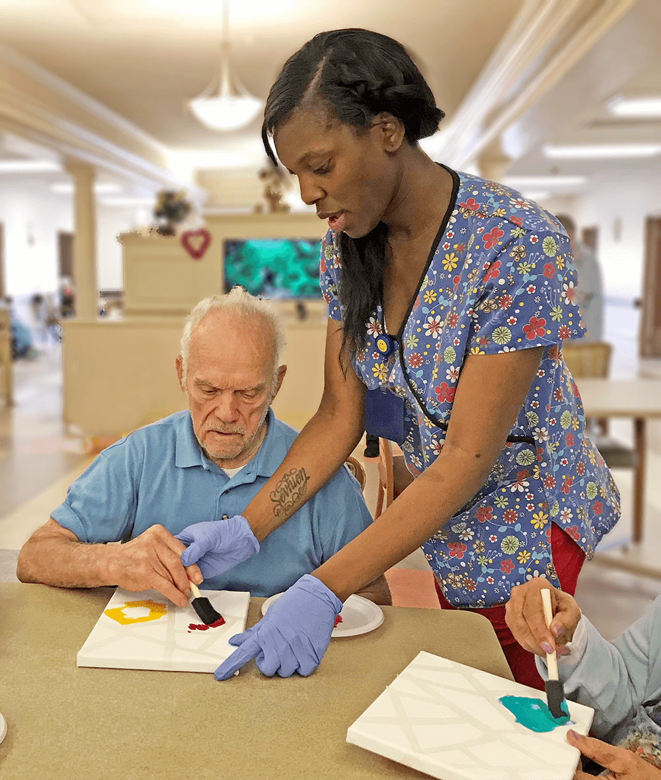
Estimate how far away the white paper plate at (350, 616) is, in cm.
110.3
